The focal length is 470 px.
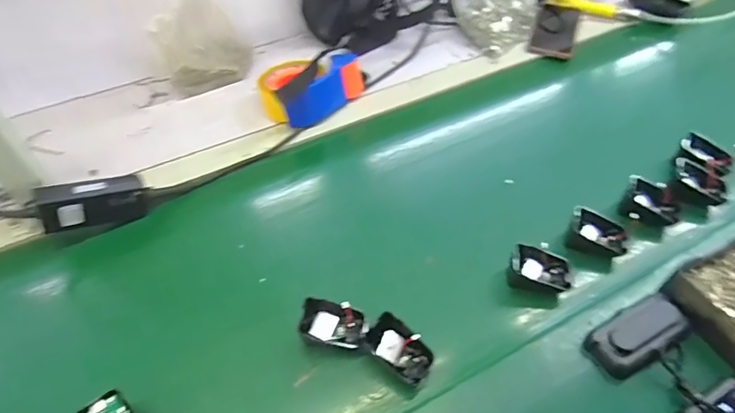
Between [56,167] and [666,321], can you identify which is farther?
[56,167]

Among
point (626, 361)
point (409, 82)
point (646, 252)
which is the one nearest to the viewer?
point (626, 361)

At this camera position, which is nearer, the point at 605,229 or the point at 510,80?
the point at 605,229

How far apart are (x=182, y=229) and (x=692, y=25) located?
972mm

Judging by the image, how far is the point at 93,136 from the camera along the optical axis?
27.39 inches

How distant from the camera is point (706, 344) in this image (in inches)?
19.27

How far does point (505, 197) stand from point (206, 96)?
578 millimetres

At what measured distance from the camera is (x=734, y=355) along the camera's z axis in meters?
0.453

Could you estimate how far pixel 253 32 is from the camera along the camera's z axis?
108.6 cm

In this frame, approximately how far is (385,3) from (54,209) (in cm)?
67.7

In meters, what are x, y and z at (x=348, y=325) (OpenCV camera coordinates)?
(-0.020, 0.125, 0.488)

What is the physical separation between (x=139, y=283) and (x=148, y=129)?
23.3cm

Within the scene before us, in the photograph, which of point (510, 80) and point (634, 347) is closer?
point (634, 347)

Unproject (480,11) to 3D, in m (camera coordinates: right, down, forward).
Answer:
(0.200, -0.345, 0.823)

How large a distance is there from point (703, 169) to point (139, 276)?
770 millimetres

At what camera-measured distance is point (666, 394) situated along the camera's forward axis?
1.463 ft

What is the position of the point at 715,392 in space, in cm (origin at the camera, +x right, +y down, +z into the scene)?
(32.7, 17.5, 43.7)

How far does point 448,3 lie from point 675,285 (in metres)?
0.663

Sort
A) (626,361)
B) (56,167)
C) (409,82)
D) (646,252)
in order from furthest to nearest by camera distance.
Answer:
(409,82)
(56,167)
(646,252)
(626,361)

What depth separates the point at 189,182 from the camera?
62.8 centimetres

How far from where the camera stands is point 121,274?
2.098 ft

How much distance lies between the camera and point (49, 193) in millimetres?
539

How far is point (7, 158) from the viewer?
506 mm
